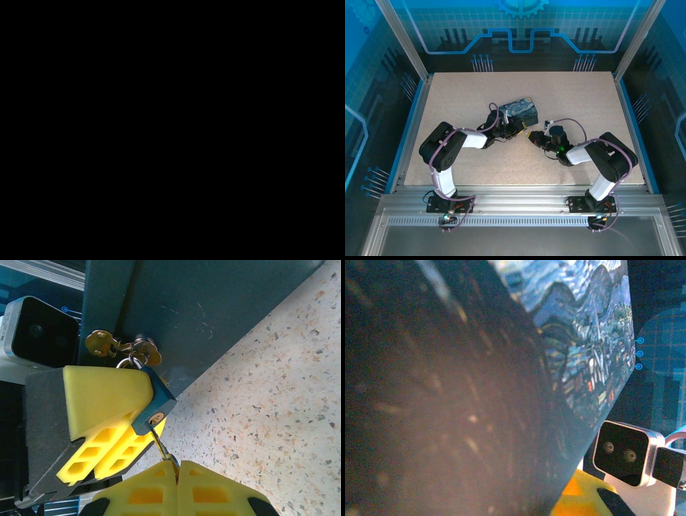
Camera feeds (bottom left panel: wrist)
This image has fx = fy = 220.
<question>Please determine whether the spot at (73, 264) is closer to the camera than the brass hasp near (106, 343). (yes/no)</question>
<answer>no</answer>
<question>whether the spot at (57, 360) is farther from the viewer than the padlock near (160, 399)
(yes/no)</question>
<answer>yes</answer>
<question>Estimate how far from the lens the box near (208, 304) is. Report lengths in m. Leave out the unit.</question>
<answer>0.086</answer>
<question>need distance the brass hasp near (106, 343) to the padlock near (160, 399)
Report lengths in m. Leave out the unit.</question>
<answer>0.036</answer>
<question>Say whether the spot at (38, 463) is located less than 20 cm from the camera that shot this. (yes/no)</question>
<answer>yes</answer>
